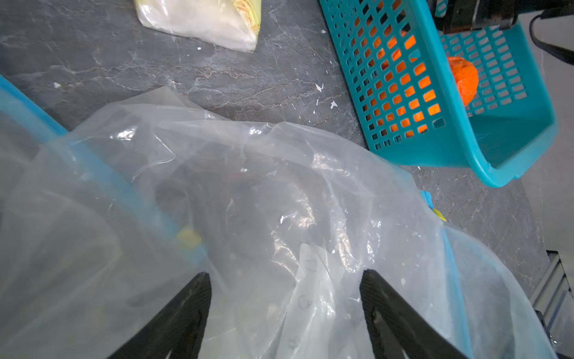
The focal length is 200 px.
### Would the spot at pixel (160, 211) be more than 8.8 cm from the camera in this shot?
yes

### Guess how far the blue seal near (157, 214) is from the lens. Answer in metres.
0.135

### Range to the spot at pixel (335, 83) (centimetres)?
23.5

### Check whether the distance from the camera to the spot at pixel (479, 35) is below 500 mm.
yes

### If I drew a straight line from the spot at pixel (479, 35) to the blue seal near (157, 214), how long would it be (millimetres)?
443

